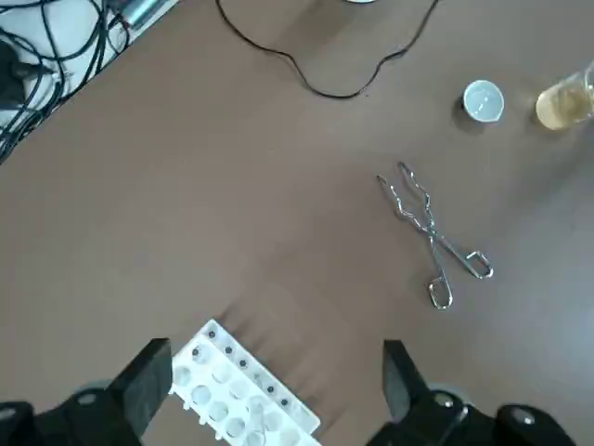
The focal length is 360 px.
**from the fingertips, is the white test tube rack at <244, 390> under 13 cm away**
No.

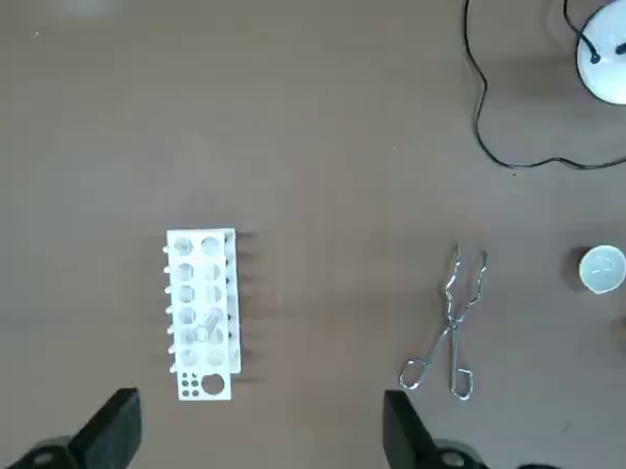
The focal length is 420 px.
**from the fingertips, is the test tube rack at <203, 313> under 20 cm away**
No.

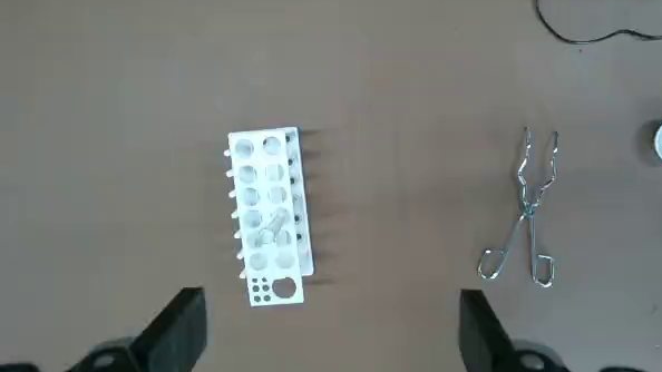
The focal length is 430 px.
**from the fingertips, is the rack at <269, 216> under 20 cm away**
No.

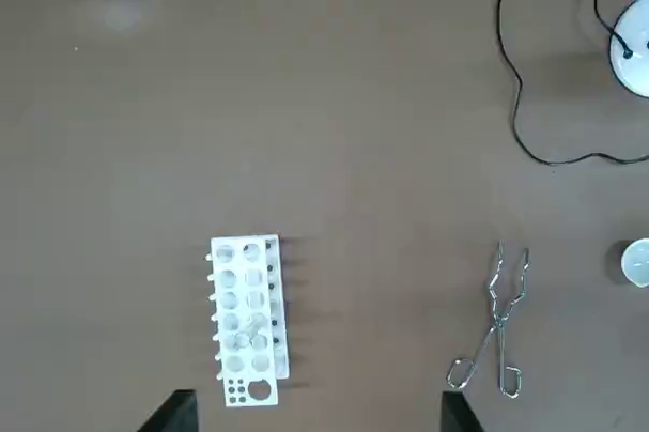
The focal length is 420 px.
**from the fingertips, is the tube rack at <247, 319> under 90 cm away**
Yes.

